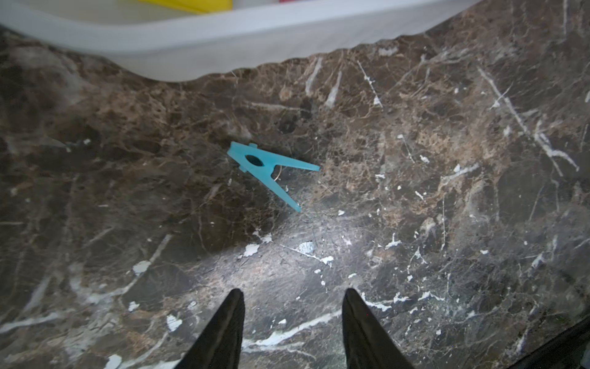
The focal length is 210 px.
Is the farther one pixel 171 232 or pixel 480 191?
pixel 480 191

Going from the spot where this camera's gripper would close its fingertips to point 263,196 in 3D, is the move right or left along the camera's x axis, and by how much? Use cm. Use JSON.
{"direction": "left", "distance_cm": 1.8}

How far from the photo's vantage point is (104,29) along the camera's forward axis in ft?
0.168

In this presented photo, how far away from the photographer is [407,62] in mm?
148

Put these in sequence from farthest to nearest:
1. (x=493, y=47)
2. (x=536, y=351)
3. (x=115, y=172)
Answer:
(x=536, y=351) → (x=493, y=47) → (x=115, y=172)

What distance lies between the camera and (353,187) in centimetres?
14.9

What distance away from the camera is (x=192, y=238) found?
126 mm

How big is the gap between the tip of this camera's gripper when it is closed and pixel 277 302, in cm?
5.8

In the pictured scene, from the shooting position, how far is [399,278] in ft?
0.560

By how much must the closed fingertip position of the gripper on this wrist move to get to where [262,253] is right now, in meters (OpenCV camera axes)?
(-0.020, -0.007, 0.043)

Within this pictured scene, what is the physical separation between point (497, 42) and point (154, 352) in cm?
32.9

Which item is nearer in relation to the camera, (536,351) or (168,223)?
(168,223)

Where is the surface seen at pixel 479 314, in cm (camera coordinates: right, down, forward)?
(18.6, 12.0, 20.4)

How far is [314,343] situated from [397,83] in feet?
0.624

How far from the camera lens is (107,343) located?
12.1 centimetres

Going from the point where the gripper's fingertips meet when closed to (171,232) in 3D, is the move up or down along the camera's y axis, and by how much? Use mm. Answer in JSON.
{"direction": "up", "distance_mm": 24}

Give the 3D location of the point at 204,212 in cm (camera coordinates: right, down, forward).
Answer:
(-5.3, 1.6, 12.6)

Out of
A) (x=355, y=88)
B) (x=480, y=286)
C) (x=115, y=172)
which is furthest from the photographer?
(x=480, y=286)

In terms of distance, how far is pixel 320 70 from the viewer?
0.435ft

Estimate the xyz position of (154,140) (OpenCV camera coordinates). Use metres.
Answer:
(-0.076, -0.023, 0.115)

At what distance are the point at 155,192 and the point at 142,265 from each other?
41 mm

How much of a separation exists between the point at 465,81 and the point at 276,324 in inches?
8.96

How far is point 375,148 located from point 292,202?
0.074 metres

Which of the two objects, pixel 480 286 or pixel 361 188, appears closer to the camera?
pixel 361 188

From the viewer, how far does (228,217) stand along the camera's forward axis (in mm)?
130

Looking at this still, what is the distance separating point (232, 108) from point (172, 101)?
32mm

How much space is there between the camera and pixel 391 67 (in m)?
0.145
